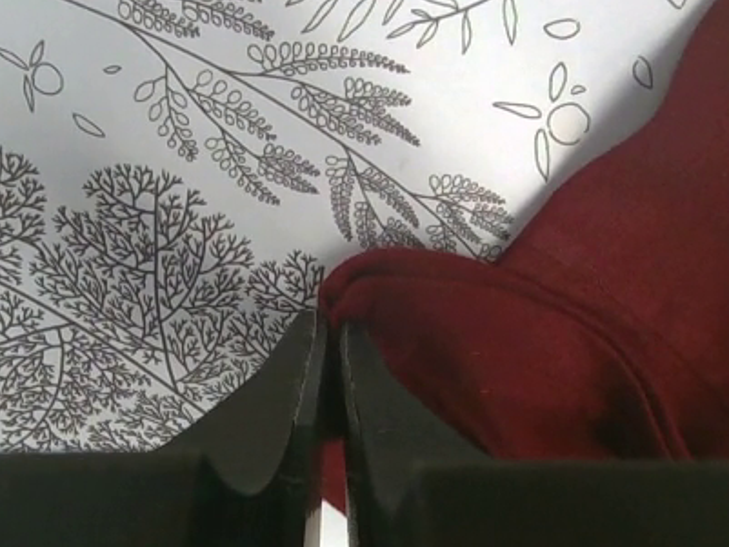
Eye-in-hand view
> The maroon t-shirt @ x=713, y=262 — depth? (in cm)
14.2 cm
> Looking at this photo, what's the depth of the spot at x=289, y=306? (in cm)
14.9 cm
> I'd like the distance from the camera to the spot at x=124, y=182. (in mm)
135 mm
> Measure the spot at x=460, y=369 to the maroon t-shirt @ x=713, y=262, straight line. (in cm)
5.4 cm
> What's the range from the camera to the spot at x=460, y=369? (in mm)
149 mm
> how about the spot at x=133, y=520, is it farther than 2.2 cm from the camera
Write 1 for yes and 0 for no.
1
